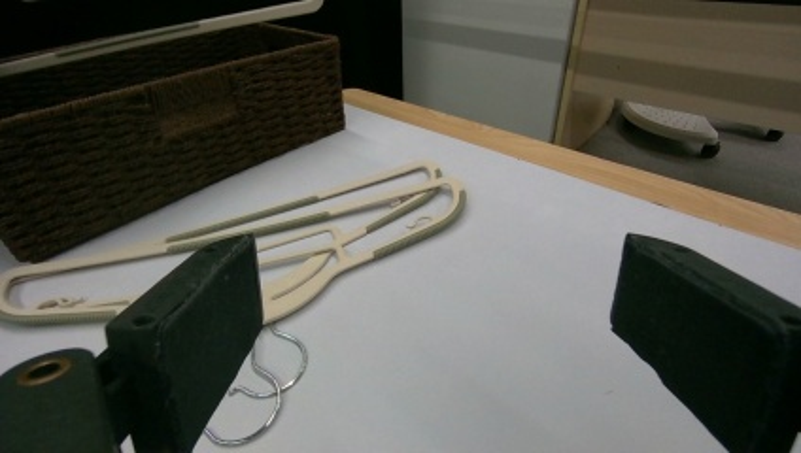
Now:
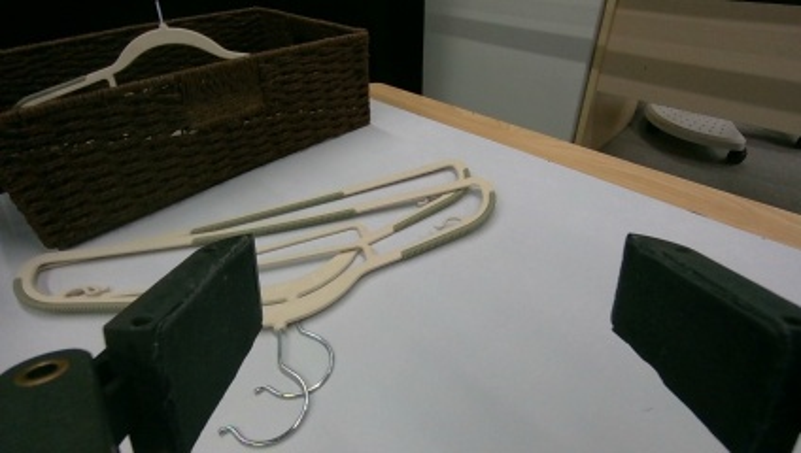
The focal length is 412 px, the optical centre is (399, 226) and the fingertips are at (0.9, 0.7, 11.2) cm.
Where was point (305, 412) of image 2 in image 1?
[277, 410]
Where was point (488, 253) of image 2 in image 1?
[458, 250]
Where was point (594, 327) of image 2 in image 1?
[575, 321]
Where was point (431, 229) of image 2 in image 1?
[403, 229]
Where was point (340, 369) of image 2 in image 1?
[314, 367]
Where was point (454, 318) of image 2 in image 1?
[424, 313]
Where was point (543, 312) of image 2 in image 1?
[512, 305]
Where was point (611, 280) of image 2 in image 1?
[593, 276]
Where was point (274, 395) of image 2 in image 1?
[247, 395]
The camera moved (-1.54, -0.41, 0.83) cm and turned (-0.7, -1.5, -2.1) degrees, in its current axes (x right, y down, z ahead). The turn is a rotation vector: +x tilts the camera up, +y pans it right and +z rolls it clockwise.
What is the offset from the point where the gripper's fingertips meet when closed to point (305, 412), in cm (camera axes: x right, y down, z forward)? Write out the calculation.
Match in image 1: (277, 410)
Lens distortion: small
Corrected for the turn = (277, 410) rotated by (0.7, 1.5, 2.1) degrees = (283, 398)
Shift in x = 283 − 305 = -22 px
Pixels from centre = 283 − 399 = -116 px
Depth = (focal length × move right − pixels from centre × move ahead) ÷ shift = (412 × (-1.54) − (-116) × 0.83) ÷ (-22) = (-634.48 − (-96.28)) ÷ (-22) = -538.2 ÷ (-22) = 24.5 cm
Right of the camera ≈ -5.7 cm
Down from the camera ≈ 11.2 cm
From the fingertips = (right, down, depth) − fingertips = (-5.7, 11.2, 24.5) − (0.9, 0.7, 11.2) = (-6.6, 10.5, 13.3) cm
Between the fingers? no
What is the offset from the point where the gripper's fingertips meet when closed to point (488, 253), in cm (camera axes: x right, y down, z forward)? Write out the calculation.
Match in image 1: (458, 250)
Lens distortion: small
Corrected for the turn = (458, 250) rotated by (0.7, 1.5, 2.1) degrees = (468, 247)
Shift in x = 468 − 488 = -20 px
Pixels from centre = 468 − 399 = 69 px
Depth = (focal length × move right − pixels from centre × move ahead) ÷ shift = (412 × (-1.54) − 69 × 0.83) ÷ (-20) = (-634.48 − 57.27) ÷ (-20) = -691.75 ÷ (-20) = 34.6 cm
Right of the camera = (x − centre x) × depth ÷ focal length = (488 − 399) × 34.6 ÷ 412 = 7.5 cm
Down from the camera = (y − centre y) × depth ÷ focal length = (253 − 226) × 34.6 ÷ 412 = 2.3 cm
From the fingertips = (right, down, depth) − fingertips = (7.5, 2.3, 34.6) − (0.9, 0.7, 11.2) = (6.6, 1.6, 23.4) cm
Between the fingers? no
